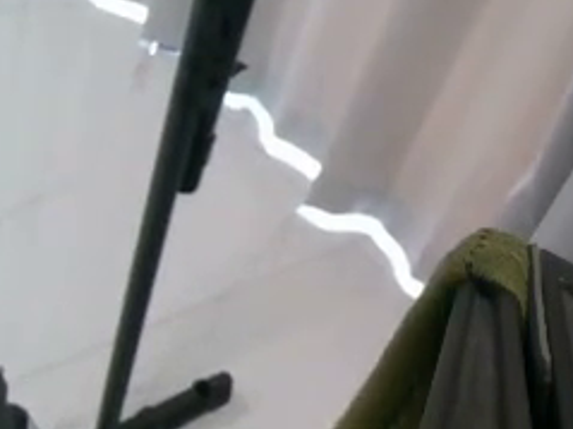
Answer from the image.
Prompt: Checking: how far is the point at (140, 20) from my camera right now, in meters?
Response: Its depth is about 1.71 m.

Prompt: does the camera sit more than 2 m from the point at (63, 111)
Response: No.

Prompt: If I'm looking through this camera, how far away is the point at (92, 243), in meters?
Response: Somewhere near 1.26 m.

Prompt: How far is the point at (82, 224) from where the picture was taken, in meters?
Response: It's roughly 1.29 m from the lens.

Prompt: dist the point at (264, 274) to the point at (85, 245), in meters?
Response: Estimated: 0.27 m.

